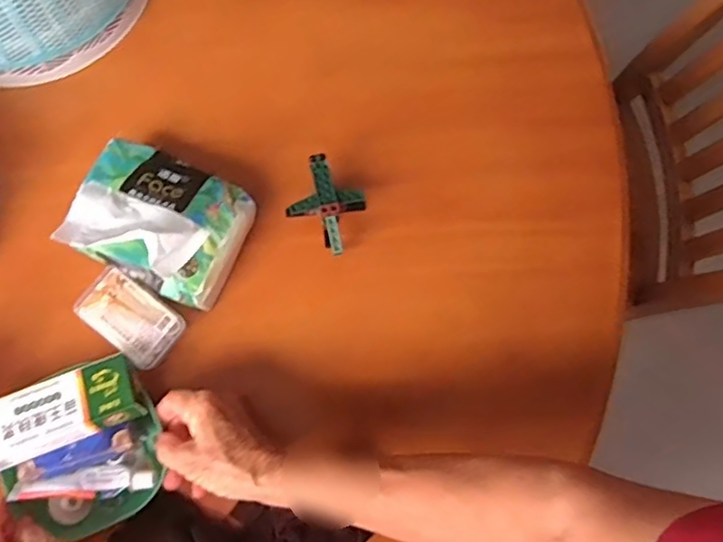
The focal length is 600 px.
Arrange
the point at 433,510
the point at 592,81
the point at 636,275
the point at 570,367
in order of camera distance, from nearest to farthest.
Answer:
the point at 433,510 → the point at 570,367 → the point at 592,81 → the point at 636,275

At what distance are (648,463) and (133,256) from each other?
58.72 inches

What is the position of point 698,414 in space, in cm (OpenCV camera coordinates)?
(81.9, 35.1, 154.0)

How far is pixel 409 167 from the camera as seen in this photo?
560 millimetres

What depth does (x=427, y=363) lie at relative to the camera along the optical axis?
1.772 ft

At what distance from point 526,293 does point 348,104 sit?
0.776 ft

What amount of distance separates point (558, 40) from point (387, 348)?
334mm

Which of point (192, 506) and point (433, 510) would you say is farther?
point (192, 506)

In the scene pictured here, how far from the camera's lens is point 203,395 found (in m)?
0.443

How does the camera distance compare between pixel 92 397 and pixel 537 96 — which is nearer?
pixel 92 397

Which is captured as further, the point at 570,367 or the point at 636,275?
the point at 636,275

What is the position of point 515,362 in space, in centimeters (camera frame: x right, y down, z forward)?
(13.2, 8.0, 53.4)

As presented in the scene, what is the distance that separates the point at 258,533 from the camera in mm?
464

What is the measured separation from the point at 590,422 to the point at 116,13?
557 mm

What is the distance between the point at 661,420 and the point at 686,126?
0.972 metres

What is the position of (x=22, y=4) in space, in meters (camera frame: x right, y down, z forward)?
(-0.283, -0.221, 0.484)

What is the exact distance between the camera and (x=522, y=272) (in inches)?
21.32

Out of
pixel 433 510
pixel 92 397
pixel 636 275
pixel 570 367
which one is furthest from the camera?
pixel 636 275

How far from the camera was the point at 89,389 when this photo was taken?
443 mm

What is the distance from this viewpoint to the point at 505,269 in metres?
0.544

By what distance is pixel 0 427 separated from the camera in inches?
17.00

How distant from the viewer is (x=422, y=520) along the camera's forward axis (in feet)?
1.266

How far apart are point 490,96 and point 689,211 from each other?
0.422 meters
